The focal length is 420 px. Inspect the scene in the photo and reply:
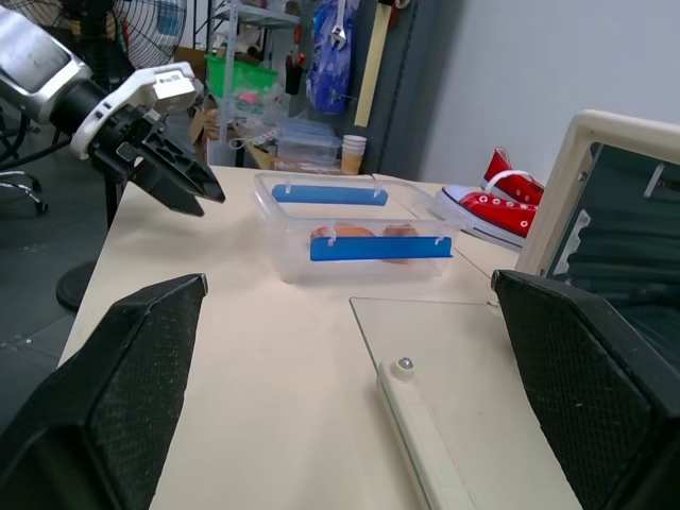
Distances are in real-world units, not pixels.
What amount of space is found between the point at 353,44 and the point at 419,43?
26.4 centimetres

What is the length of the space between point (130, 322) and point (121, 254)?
1.092 feet

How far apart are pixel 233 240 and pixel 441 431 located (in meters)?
0.282

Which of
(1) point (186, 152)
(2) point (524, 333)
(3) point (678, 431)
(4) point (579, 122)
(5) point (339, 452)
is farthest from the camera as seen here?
(1) point (186, 152)

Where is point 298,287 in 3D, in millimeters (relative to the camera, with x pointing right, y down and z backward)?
(-33, 32, -383)

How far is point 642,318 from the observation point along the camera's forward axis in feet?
1.152

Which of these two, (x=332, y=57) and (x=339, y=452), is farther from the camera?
(x=332, y=57)

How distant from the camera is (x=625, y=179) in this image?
12.24 inches

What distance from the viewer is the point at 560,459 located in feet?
0.239

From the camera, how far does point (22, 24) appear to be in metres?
0.325

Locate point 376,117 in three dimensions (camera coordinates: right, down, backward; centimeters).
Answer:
(11.7, -37.1, -114.7)

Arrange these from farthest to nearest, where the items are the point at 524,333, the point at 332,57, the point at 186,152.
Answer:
the point at 332,57
the point at 186,152
the point at 524,333

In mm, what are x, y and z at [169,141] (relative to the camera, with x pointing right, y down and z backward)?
(-144, -97, -365)

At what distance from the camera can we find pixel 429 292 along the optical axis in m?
0.412

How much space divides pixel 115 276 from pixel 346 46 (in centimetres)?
109.3

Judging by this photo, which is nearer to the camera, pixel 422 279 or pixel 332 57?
pixel 422 279

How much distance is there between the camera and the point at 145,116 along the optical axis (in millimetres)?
356

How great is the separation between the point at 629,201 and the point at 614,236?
0.030 metres

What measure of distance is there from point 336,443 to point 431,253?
232 millimetres

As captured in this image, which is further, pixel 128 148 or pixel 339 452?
pixel 128 148

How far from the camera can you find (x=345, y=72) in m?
1.231

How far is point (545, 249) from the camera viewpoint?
0.331 metres

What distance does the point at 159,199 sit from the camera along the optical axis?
396 mm
